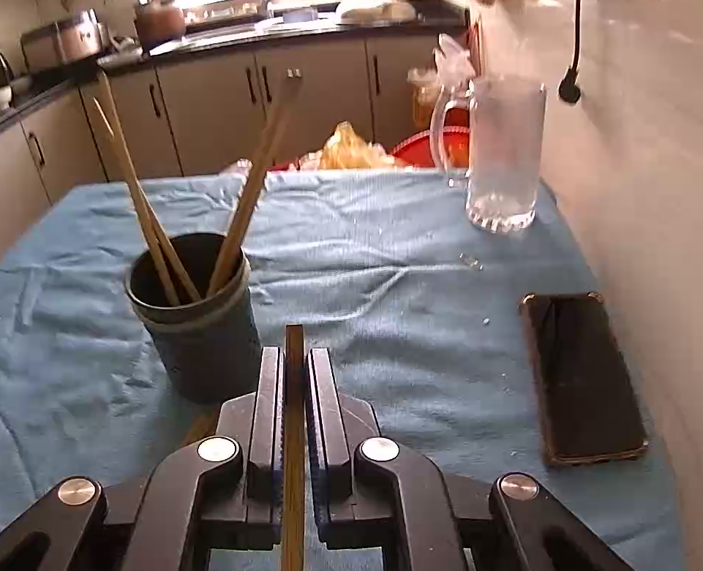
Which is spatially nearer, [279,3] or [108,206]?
[108,206]

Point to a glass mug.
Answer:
(503, 156)

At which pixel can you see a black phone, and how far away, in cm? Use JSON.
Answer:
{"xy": [580, 375], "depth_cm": 30.3}

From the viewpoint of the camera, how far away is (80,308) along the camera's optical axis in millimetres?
398

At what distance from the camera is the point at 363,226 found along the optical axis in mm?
489

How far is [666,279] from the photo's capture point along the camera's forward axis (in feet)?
1.367

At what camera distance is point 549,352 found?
32.6 cm

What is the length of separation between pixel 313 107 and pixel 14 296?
4.036ft

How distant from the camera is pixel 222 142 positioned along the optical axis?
5.019ft

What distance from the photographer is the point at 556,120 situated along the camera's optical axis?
2.301ft

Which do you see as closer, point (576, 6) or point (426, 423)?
point (426, 423)

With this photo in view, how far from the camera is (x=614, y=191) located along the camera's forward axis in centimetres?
52.9

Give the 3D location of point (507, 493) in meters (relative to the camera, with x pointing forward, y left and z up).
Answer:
(0.071, -0.029, -0.037)

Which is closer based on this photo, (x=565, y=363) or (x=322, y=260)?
(x=565, y=363)

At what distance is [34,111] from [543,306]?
157.2 cm

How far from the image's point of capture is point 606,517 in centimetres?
22.2

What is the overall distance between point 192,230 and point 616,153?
0.557 m

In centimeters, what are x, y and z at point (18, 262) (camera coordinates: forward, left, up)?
(46.7, 42.9, 2.2)

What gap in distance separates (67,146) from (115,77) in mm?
317
